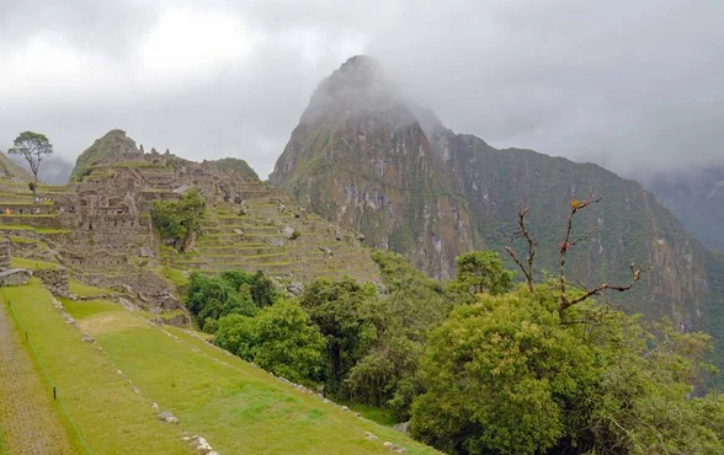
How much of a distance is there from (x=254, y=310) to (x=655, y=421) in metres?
31.5

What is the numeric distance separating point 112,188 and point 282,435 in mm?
55599

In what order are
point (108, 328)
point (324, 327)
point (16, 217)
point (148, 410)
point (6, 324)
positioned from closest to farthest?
point (148, 410) < point (6, 324) < point (108, 328) < point (324, 327) < point (16, 217)

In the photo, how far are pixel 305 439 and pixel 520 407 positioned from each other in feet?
29.6

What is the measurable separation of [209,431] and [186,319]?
26.0 metres

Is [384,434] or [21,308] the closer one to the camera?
[384,434]

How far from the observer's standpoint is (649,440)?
50.5 ft

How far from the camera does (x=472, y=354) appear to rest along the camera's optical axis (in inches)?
711

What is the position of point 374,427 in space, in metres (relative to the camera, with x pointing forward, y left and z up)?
(13.58, -0.38, -5.92)

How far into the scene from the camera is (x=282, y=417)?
11930 mm

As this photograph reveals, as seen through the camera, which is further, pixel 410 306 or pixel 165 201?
pixel 165 201

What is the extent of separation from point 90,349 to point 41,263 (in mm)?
15007

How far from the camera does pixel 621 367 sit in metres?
17.8

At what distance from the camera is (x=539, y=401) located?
1572 cm

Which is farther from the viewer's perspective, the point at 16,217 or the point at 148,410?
the point at 16,217

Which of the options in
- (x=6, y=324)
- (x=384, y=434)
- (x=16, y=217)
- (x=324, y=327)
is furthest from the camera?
(x=16, y=217)

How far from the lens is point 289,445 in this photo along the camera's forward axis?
34.4ft

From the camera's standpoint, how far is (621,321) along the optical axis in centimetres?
2037

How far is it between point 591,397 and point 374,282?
55.0 metres

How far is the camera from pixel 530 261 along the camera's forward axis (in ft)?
69.5

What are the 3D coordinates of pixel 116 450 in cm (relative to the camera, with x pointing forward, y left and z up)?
(913, 489, -445)

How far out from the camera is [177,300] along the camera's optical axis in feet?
124

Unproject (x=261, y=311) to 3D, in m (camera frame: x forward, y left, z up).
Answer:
(31.47, 6.87, -5.79)
